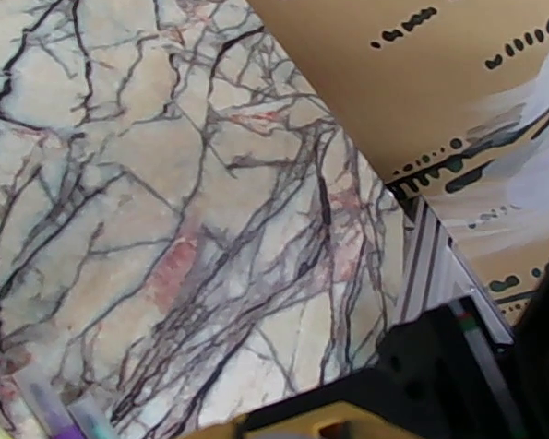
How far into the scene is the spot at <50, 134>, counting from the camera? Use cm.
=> 34.9cm
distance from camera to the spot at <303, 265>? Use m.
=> 0.494m
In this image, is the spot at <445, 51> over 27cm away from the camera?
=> yep
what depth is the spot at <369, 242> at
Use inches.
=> 23.3in
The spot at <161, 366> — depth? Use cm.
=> 35.0cm
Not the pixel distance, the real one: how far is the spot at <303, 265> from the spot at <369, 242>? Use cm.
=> 12.0cm
